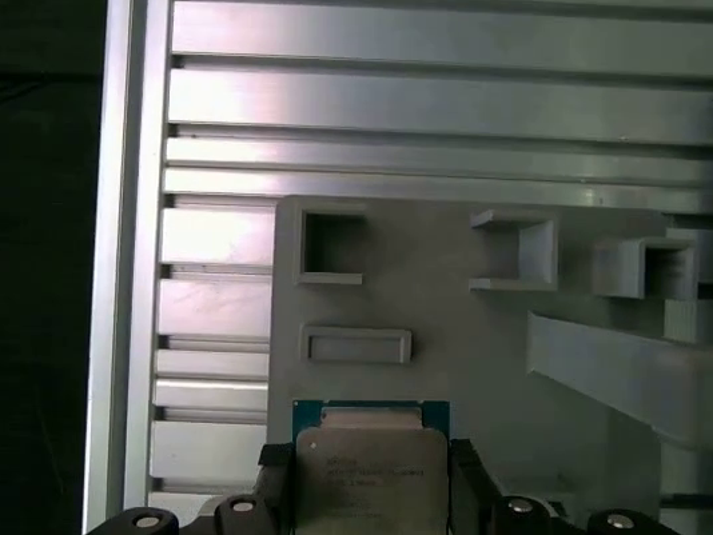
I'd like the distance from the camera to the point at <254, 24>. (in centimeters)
29.7 cm.

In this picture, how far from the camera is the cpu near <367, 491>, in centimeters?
14.8 cm.

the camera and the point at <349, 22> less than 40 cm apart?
Yep.

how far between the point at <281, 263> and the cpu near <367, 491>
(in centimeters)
16.2 cm.

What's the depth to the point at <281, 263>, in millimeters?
290 mm.

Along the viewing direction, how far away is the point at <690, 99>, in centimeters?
30.7 cm.

